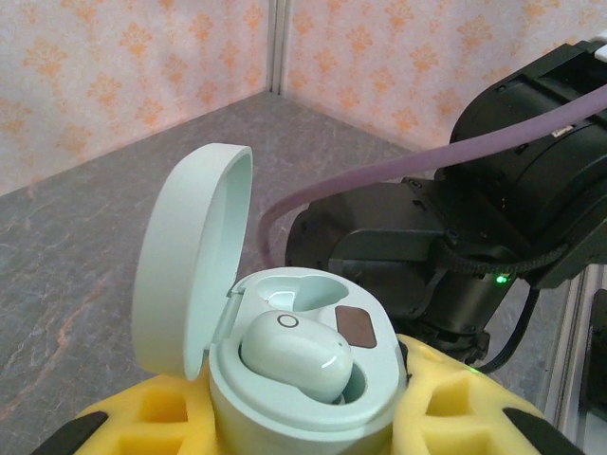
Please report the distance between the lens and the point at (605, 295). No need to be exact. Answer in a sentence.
Relative to the camera, the point at (605, 295) sits at a depth of 50cm.

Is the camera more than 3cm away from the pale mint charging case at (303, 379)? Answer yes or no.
yes

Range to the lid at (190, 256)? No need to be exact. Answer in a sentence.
Judging by eye, the lid at (190, 256) is 6cm from the camera.

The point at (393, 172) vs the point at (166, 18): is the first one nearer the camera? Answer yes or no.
yes

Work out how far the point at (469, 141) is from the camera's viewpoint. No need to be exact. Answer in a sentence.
From the lens, the point at (469, 141) is about 13cm away.

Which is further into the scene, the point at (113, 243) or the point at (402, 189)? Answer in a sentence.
In this photo, of the point at (113, 243) and the point at (402, 189), the more distant one is the point at (113, 243).

